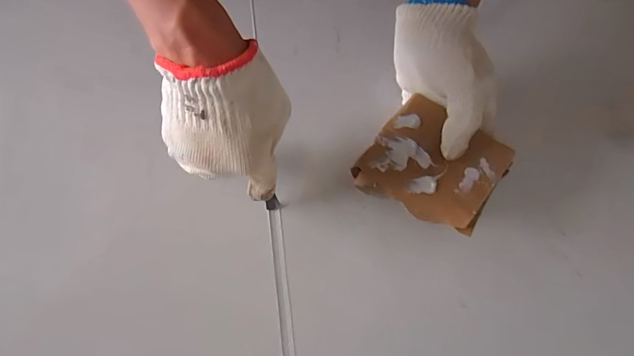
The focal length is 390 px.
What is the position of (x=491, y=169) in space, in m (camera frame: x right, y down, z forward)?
(0.157, -0.008, 0.351)

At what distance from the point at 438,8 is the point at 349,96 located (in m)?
0.142

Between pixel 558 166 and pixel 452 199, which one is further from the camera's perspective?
pixel 558 166

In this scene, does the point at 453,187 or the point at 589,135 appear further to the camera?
the point at 589,135

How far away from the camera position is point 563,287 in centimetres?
47.8

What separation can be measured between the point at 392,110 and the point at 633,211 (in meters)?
0.286

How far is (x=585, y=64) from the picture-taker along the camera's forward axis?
433mm

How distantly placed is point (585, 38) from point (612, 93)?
7.7 centimetres

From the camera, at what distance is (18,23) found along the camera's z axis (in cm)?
54.9

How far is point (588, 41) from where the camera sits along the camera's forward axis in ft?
1.451

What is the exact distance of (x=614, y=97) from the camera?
1.350 ft

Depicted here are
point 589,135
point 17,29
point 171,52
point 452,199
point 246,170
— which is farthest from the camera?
point 17,29

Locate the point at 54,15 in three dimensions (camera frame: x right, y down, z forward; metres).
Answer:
(-0.392, -0.243, 0.581)

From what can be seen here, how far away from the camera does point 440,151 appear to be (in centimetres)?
35.3

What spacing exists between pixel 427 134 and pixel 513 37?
0.206 metres

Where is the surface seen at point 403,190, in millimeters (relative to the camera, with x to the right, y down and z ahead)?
(79, 11, 357)

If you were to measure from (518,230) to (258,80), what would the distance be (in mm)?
319

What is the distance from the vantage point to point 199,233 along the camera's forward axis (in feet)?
1.679

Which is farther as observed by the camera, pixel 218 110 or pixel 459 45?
pixel 459 45

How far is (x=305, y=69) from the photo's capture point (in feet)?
1.413

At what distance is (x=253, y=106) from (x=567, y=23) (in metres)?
0.402

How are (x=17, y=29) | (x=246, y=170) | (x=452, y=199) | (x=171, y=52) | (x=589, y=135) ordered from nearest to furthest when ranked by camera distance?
(x=171, y=52), (x=246, y=170), (x=452, y=199), (x=589, y=135), (x=17, y=29)

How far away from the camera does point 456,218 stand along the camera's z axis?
1.134ft
